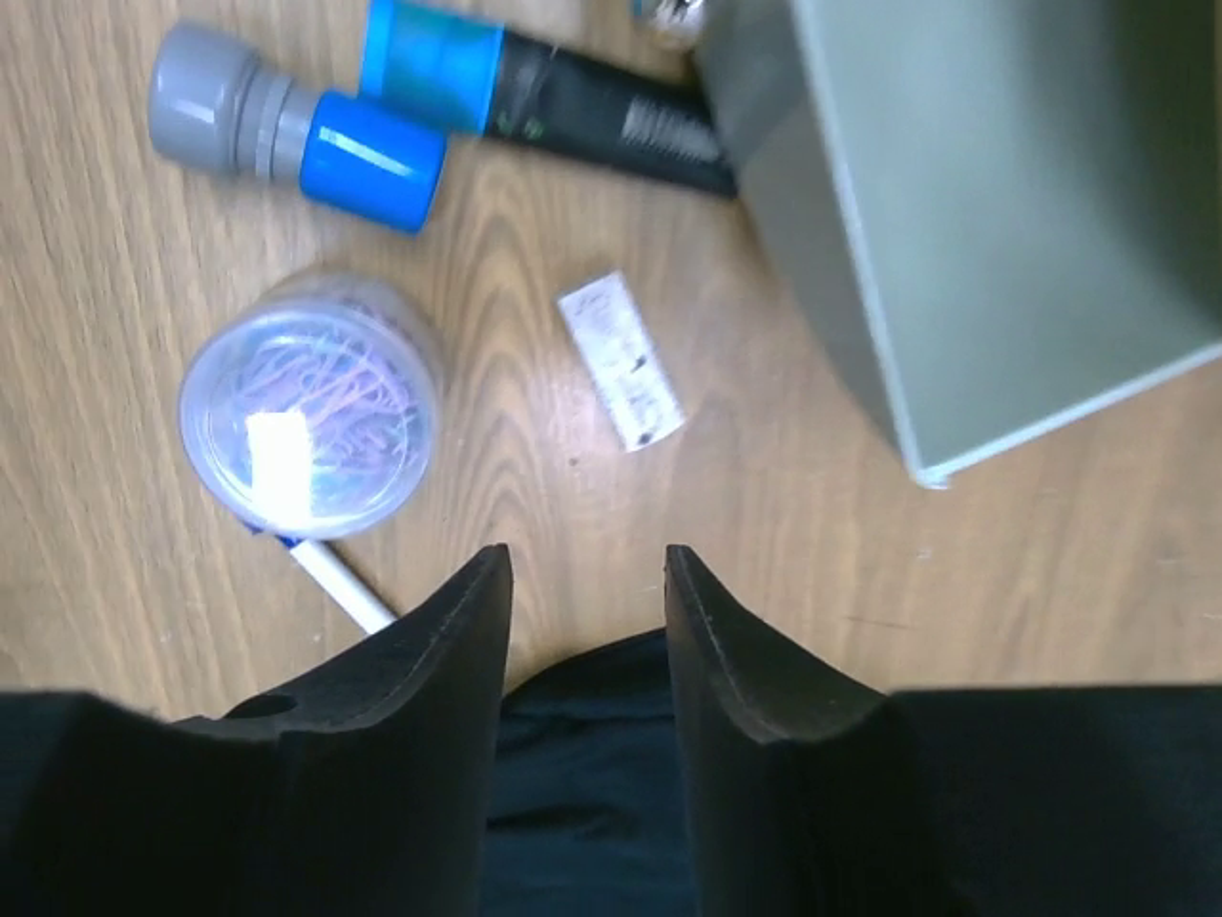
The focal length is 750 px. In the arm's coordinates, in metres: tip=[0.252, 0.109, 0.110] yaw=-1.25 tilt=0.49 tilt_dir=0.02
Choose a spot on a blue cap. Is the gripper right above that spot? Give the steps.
Blue cap: at (430, 62)
Where the gripper would land: (546, 402)
Offset right in the picture ≈ -0.026 m
Offset up in the picture ≈ 0.096 m
Picture right, in the arm's axes = (cos(yaw), sin(yaw)) = (cos(-1.25), sin(-1.25)) = (0.315, -0.949)
Picture up, in the arm's axes = (-sin(yaw), cos(yaw)) = (0.949, 0.315)
Move = offset right * picture right + offset up * picture up = -0.026 * (0.315, -0.949) + 0.096 * (0.949, 0.315) = (0.083, 0.055) m
New position = tip + move = (0.252, 0.109) + (0.083, 0.055) = (0.335, 0.164) m
Length of the move = sqrt(0.083^2 + 0.055^2) = 0.100 m
Lined up (within 0.02 m)? 0.100 >= 0.02, so no
